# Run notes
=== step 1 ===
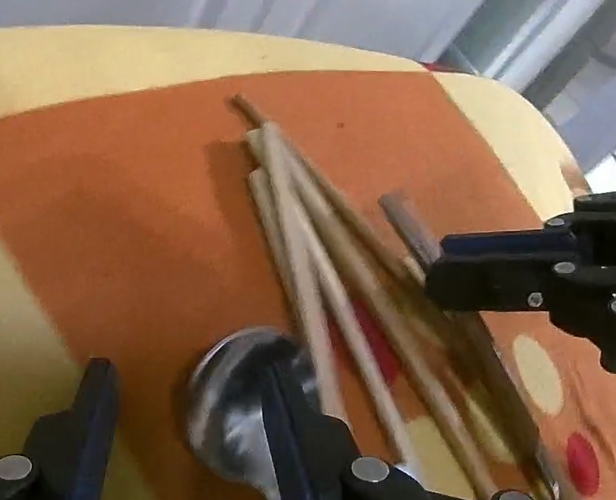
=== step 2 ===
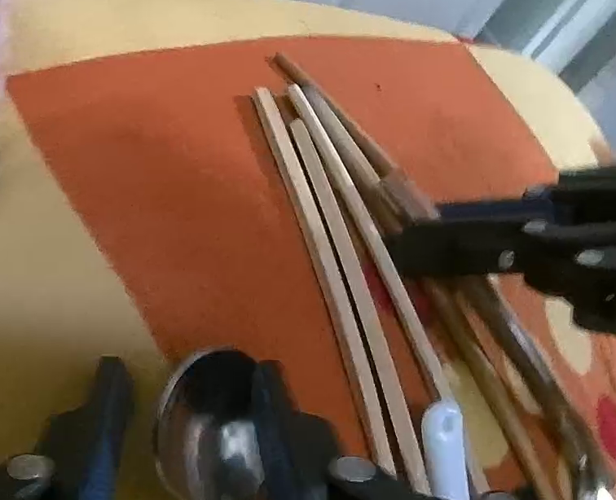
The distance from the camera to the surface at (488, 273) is 0.15 metres.
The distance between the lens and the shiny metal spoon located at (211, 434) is 0.11 metres.
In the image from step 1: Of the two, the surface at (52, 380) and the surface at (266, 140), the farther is the surface at (266, 140).
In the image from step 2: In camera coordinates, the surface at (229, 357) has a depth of 0.12 metres.
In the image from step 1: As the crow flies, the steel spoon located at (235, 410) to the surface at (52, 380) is 0.05 metres.
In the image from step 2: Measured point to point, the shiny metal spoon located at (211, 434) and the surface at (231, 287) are 0.05 metres apart.
